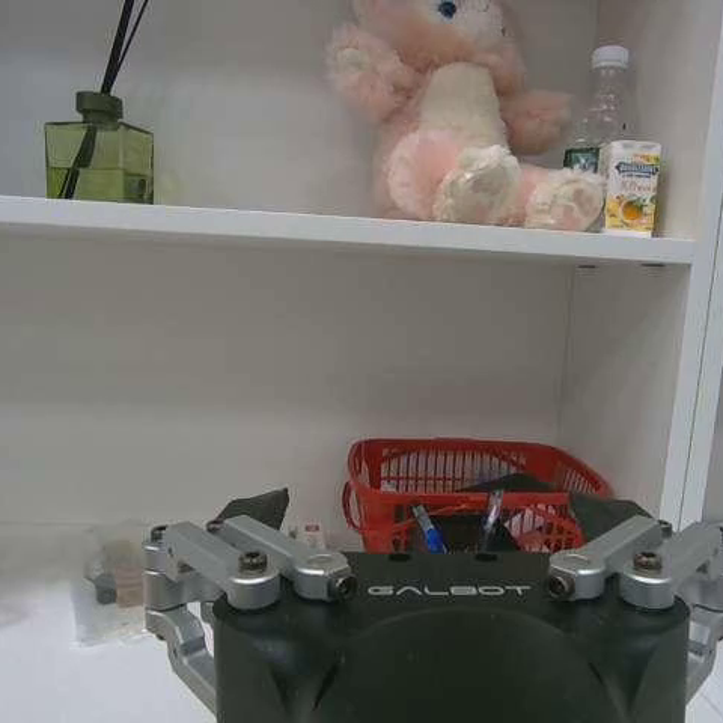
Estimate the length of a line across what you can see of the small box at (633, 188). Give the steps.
True size ≈ 4.2 cm
Endpoints: (606, 188), (657, 188)
Size in the image = 657 − 606 = 51 px
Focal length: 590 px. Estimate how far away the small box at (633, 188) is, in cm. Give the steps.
Distance from the camera = focal length × true size ÷ size in the image = 590 × 4.2 ÷ 51 = 48.6 cm
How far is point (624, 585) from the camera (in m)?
0.12
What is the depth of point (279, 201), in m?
0.65
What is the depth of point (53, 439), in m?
0.66
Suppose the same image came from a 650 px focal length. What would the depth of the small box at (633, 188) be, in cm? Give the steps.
Distance from the camera = focal length × true size ÷ size in the image = 650 × 4.2 ÷ 51 = 53.5 cm
